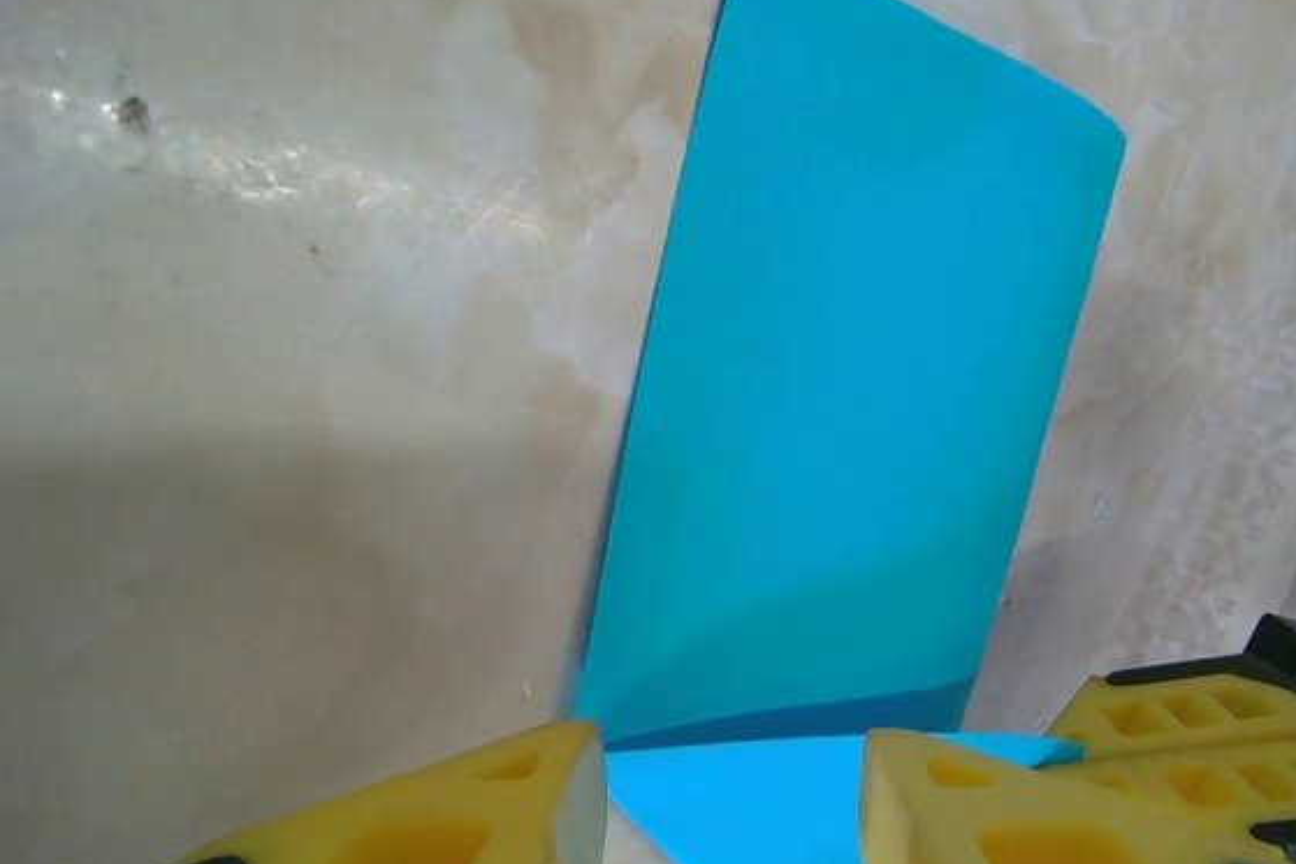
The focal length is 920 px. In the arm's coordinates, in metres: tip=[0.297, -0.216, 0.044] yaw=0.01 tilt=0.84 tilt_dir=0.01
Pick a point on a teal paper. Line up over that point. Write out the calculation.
Teal paper: at (893, 200)
Where the gripper would land: (552, 643)
Gap right in the picture: about 0.062 m
Gap up in the picture: about 0.045 m
Picture right, in the arm's axes = (cos(yaw), sin(yaw)) = (cos(0.01), sin(0.01)) = (1.000, 0.010)
Picture up, in the arm's axes = (-sin(yaw), cos(yaw)) = (-0.010, 1.000)
Move = gap right * picture right + gap up * picture up = 0.062 * (1.000, 0.010) + 0.045 * (-0.010, 1.000) = (0.062, 0.046) m
Goal = tip + move = (0.297, -0.216) + (0.062, 0.046) = (0.359, -0.170) m
Distance to move = sqrt(0.062^2 + 0.046^2) = 0.077 m
Already lined up (within 0.02 m)? 0.077 >= 0.02, so no
